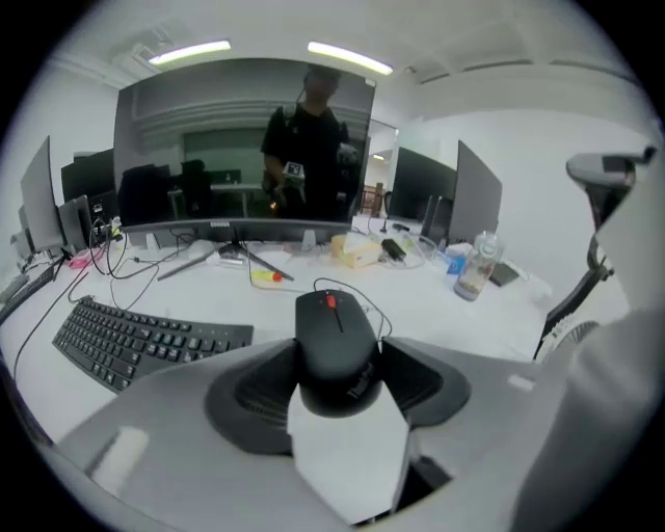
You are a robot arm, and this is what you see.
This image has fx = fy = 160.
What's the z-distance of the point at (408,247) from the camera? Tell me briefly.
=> Looks like 63.4 centimetres.
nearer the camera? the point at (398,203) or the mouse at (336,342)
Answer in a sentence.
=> The mouse at (336,342) is in front.
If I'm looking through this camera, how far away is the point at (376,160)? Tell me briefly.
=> Looks like 262.4 centimetres.
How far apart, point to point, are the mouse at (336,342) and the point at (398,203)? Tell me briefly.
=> Close to 83.1 centimetres.
